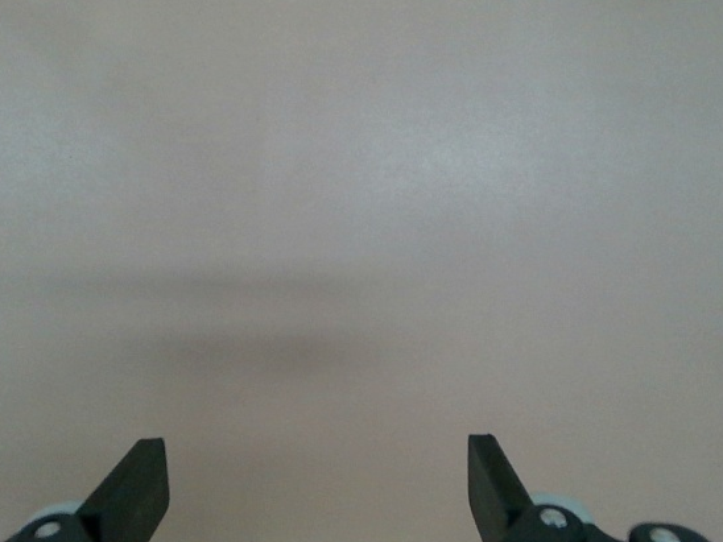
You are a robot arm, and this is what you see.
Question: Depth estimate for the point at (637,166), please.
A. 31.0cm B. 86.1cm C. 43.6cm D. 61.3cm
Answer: D.

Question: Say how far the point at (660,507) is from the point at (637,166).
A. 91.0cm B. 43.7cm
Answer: B.

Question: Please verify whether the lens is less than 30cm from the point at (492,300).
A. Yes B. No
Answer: B.

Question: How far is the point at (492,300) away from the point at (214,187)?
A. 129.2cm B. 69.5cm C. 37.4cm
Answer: C.

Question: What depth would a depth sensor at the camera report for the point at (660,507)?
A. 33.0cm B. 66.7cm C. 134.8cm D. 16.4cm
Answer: B.

